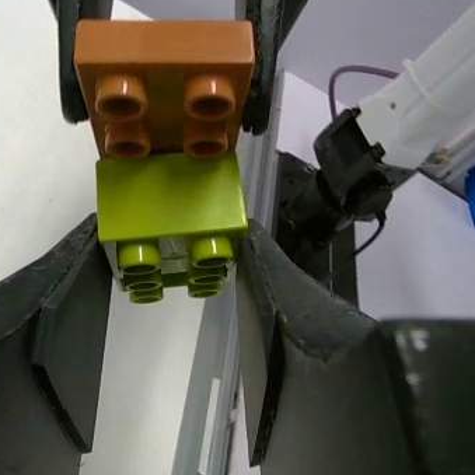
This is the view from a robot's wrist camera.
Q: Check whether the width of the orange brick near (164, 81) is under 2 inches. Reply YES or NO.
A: YES.
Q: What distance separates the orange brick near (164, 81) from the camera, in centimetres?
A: Somewhere near 10.1 centimetres.
